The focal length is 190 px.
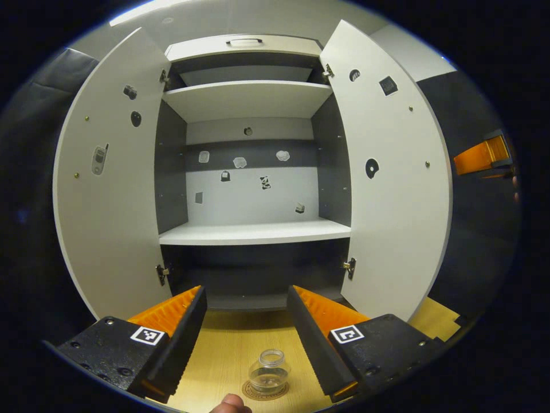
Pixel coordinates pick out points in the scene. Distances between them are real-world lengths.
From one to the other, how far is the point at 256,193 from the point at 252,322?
48.4 centimetres

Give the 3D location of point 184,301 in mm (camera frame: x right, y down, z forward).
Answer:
(-62, 79, 104)

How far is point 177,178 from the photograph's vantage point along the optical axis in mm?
519

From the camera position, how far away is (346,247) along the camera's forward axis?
0.421m

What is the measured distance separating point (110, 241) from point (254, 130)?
0.600 metres

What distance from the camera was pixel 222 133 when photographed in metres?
0.599

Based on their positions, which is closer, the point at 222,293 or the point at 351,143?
the point at 351,143

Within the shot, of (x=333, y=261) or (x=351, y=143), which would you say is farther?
(x=333, y=261)

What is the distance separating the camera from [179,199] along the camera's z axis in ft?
1.740

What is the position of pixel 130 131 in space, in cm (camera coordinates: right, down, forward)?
(-25.3, -16.1, 22.8)

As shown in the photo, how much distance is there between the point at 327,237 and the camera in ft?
1.274

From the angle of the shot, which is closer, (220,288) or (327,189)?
(220,288)

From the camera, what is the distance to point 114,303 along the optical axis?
6.00 inches

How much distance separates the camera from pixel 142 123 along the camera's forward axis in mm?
264

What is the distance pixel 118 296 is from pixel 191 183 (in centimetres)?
50.1

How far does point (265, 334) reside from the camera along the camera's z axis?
1.271 ft

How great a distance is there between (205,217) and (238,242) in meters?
0.304
